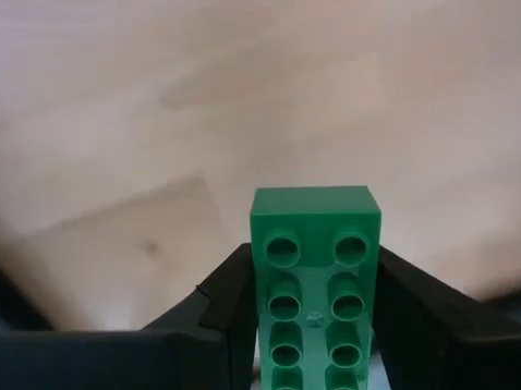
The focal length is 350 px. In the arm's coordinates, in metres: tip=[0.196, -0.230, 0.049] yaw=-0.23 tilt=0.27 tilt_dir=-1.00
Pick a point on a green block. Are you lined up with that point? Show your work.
Green block: pixel (313, 223)
Going straight down, the gripper lands at: (307, 260)
Offset right in the picture ~ -0.004 m
Offset up in the picture ~ 0.024 m
Picture right, in the arm's axes = (cos(yaw), sin(yaw)) = (cos(-0.23), sin(-0.23)) = (0.974, -0.228)
Picture up, in the arm's axes = (-sin(yaw), cos(yaw)) = (0.228, 0.974)
Move = offset right * picture right + offset up * picture up = -0.004 * (0.974, -0.228) + 0.024 * (0.228, 0.974) = (0.002, 0.024) m
New position = tip + move = (0.196, -0.230) + (0.002, 0.024) = (0.198, -0.206) m
Length of the move = sqrt(0.002**2 + 0.024**2) = 0.024 m
Lined up (within 0.02 m)? 0.024 >= 0.02, so no
